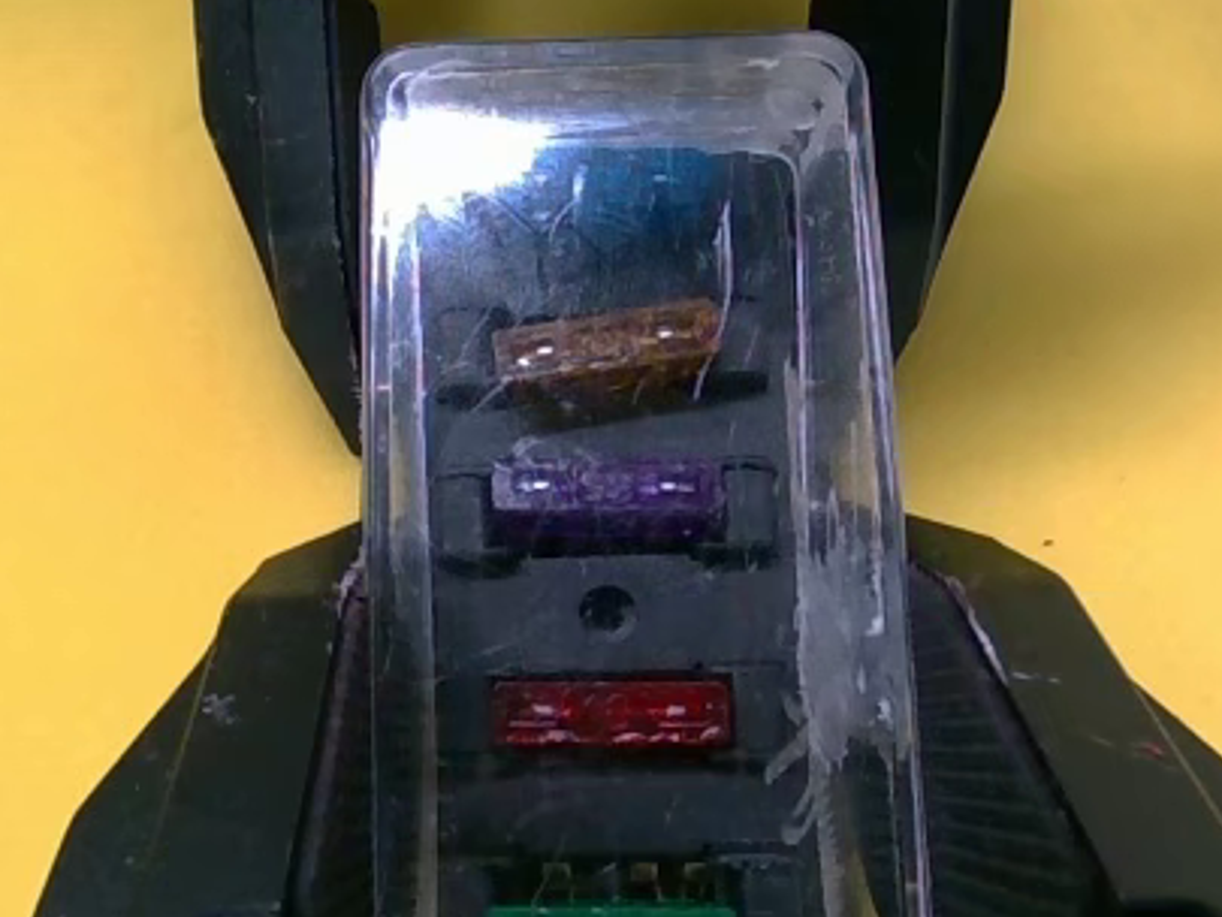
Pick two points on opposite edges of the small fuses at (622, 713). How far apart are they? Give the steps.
True size ≈ 1.7 cm
Edge pixels: (493, 713), (731, 713)
Size in pixels = 731 − 493 = 238 px
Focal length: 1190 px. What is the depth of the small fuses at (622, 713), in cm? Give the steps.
Distance from the camera = focal length × true size ÷ size in pixels = 1190 × 1.7 ÷ 238 = 8.5 cm
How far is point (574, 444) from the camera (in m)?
0.088
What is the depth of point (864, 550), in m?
0.086
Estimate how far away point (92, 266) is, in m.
0.137
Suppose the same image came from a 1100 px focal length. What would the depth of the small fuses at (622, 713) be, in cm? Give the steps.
Distance from the camera = focal length × true size ÷ size in pixels = 1100 × 1.7 ÷ 238 = 7.9 cm
